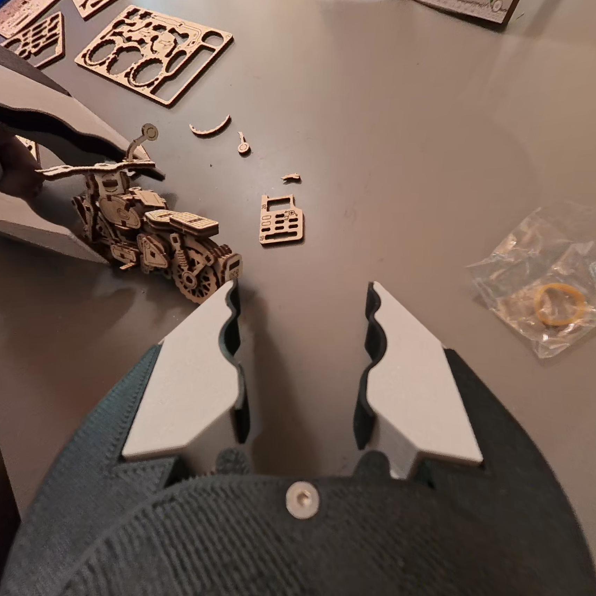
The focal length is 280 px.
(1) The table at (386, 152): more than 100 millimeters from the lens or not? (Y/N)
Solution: Y.
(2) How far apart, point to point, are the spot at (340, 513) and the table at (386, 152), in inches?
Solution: I'd say 7.7 inches.
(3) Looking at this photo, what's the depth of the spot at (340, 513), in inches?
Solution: Its depth is about 1.8 inches.
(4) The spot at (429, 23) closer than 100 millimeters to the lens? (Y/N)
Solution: N.
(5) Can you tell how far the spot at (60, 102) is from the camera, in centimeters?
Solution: 17.9 centimeters, roughly.
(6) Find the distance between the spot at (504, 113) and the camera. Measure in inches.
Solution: 6.8 inches or so.
